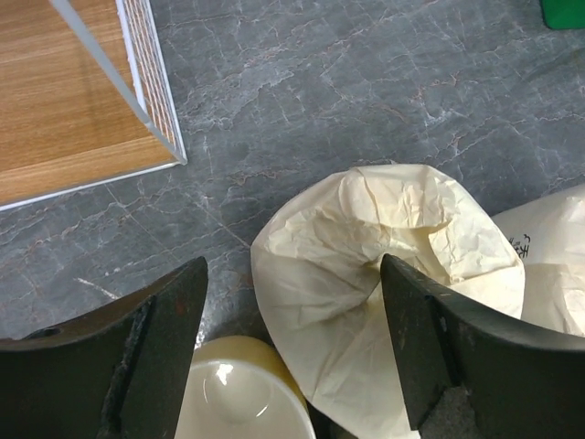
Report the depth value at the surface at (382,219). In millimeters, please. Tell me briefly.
It's 131 mm away.
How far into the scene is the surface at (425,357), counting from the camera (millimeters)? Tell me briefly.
99 mm from the camera.
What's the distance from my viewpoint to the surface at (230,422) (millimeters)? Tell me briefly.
The depth is 231 mm.
